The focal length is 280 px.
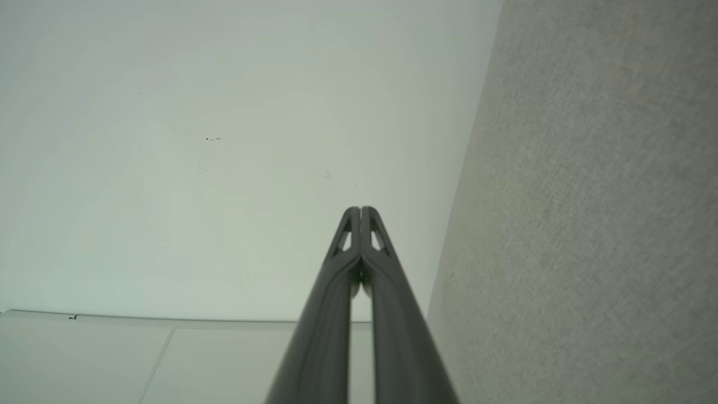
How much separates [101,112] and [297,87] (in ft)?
1.451

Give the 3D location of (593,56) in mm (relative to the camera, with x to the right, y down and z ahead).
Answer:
(140, -84, 157)

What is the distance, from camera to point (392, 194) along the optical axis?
677mm

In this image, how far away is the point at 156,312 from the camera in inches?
39.03

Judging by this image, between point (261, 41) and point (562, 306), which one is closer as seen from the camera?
point (562, 306)

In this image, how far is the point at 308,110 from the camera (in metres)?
0.565

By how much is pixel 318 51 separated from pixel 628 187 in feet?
1.635

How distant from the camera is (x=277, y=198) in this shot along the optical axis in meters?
0.696

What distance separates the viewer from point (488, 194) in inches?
11.64

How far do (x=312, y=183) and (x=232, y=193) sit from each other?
0.208 meters

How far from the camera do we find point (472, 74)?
0.510 metres

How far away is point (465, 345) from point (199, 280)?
2.753ft

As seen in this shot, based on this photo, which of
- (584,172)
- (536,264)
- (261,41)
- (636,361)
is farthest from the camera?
(261,41)

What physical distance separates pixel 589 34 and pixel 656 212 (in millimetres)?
112

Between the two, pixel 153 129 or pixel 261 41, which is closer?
pixel 261 41

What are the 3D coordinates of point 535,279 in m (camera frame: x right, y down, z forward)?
(0.141, 0.064, 0.213)

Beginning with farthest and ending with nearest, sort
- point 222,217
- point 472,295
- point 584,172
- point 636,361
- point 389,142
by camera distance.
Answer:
1. point 222,217
2. point 389,142
3. point 472,295
4. point 584,172
5. point 636,361

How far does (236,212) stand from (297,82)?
38.2 centimetres

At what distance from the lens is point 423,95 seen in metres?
0.537

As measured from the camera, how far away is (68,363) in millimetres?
738

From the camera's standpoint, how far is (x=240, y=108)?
569mm

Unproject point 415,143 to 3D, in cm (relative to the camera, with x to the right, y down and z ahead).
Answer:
(12.5, -11.9, 59.5)

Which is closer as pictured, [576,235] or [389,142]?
[576,235]
